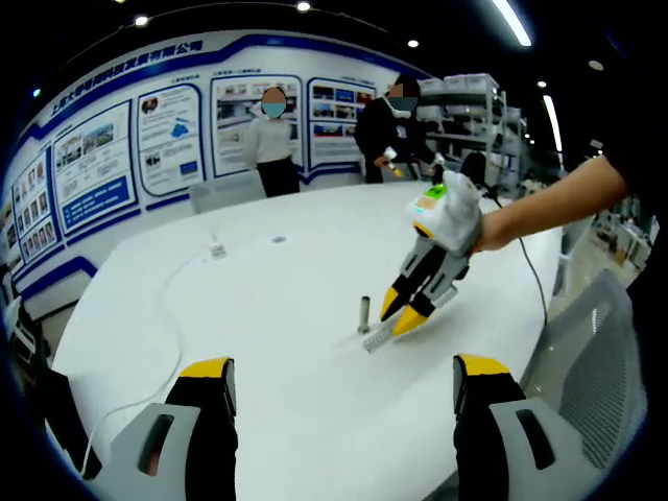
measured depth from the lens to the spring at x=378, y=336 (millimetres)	285
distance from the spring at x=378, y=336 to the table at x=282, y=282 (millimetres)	212
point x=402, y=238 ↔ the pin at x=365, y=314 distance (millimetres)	353
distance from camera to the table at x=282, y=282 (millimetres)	408
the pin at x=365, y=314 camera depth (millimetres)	278
